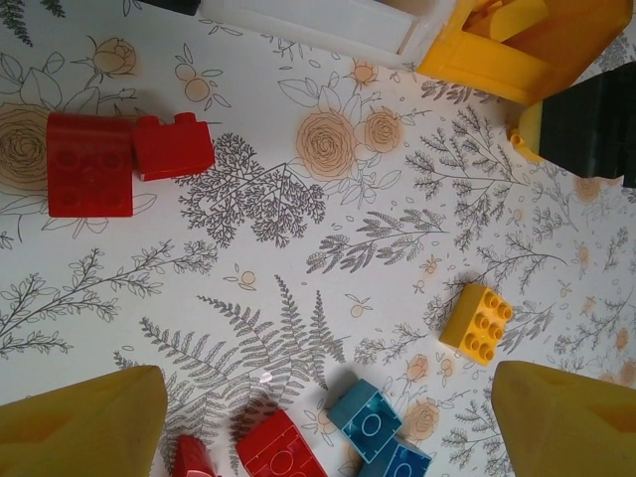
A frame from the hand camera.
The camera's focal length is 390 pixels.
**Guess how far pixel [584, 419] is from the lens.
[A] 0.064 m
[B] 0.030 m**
[A] 0.064 m

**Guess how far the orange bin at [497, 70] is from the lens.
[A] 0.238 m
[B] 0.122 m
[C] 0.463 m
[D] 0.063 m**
[A] 0.238 m

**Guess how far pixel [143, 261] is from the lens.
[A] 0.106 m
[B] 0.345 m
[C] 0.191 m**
[C] 0.191 m

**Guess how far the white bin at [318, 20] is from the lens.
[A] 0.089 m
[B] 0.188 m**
[B] 0.188 m

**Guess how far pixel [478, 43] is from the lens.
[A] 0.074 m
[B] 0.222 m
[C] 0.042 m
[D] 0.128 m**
[B] 0.222 m

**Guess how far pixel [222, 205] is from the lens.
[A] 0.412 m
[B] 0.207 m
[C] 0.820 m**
[B] 0.207 m

